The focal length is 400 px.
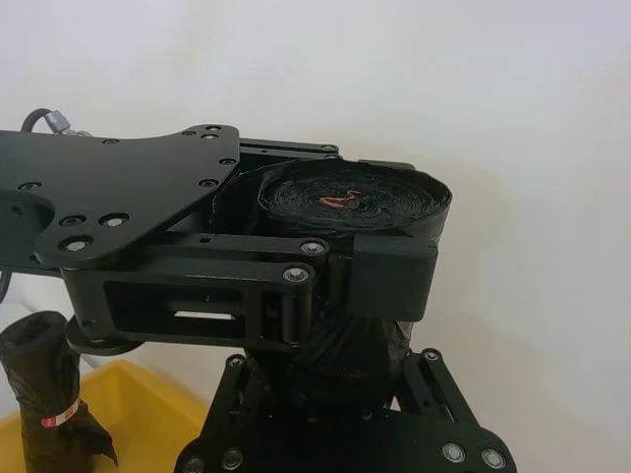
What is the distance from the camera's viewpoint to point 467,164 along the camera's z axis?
177 millimetres

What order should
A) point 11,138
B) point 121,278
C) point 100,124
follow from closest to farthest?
1. point 121,278
2. point 11,138
3. point 100,124

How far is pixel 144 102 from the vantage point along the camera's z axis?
0.985ft

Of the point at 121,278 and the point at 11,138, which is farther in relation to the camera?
the point at 11,138

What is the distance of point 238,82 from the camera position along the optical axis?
9.52 inches

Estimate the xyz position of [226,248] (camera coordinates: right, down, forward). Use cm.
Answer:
(-2.1, 0.3, 9.4)

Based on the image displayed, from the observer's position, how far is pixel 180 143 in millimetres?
128

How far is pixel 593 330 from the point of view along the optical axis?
0.16 metres

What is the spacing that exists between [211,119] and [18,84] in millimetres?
300

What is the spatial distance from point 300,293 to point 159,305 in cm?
3.4

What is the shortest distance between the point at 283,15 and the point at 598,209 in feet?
0.57

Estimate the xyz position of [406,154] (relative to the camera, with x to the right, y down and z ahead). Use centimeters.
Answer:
(4.4, -4.0, 19.3)

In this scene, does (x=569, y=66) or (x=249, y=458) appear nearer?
(x=249, y=458)

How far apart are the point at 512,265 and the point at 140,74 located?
0.917 feet

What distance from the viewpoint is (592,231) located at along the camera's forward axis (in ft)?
0.51

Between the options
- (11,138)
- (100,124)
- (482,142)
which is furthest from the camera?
(100,124)

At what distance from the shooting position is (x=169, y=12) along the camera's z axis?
0.844ft

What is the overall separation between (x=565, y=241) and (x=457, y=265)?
0.154 feet

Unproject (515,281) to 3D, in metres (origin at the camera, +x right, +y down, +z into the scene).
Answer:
(0.089, 0.020, 0.177)

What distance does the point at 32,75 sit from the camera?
39.5 cm

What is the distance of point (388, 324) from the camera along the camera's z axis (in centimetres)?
11.3

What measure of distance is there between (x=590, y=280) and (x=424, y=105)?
3.98 inches

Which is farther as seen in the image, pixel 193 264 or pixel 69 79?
pixel 69 79
